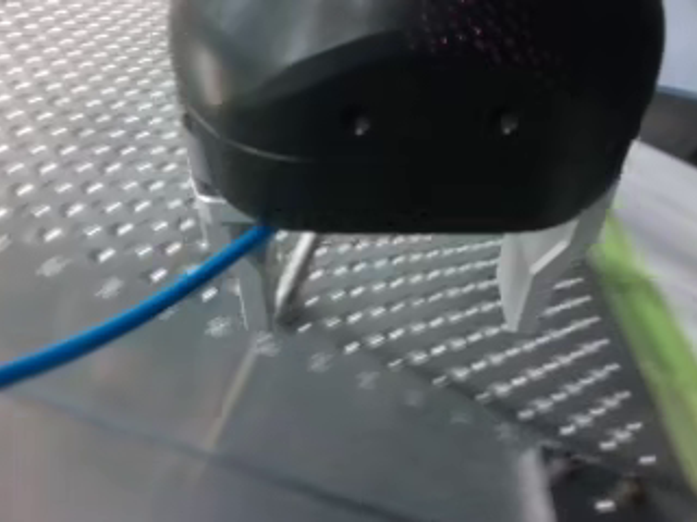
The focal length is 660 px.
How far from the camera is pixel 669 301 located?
1.433 feet

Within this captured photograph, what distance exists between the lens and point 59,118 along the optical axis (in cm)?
30.9

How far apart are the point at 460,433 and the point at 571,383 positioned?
8.5 cm

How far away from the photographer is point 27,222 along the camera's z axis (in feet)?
0.792

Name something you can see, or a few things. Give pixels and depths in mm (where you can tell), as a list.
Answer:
- thin plain post (297, 266): 249 mm
- blue cable (70, 351)

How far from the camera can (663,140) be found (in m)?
0.935

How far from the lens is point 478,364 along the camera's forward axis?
0.289 m

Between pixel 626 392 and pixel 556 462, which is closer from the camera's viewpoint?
pixel 556 462

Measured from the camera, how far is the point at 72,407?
18.7 cm

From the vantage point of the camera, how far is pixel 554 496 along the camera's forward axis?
0.235 metres

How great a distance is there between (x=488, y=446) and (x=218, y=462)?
107 millimetres

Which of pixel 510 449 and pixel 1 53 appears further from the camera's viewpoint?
pixel 1 53

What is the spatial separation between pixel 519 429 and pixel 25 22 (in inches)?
13.41

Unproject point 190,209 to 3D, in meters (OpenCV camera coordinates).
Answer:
(-0.070, -0.023, 0.292)

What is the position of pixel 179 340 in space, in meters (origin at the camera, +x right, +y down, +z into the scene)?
(-0.058, 0.027, 0.225)

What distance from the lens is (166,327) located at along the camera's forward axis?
0.228 m

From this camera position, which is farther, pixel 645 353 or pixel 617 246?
pixel 617 246

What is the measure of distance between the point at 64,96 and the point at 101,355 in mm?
174
